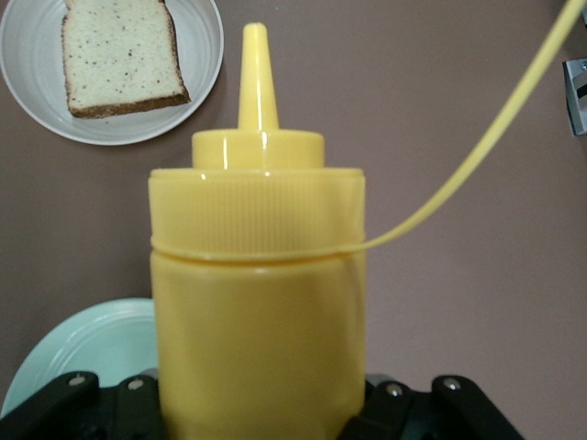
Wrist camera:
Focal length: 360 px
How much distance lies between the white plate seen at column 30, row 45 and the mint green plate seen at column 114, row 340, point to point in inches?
11.0 inches
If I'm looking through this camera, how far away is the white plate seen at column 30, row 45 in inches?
12.7 inches
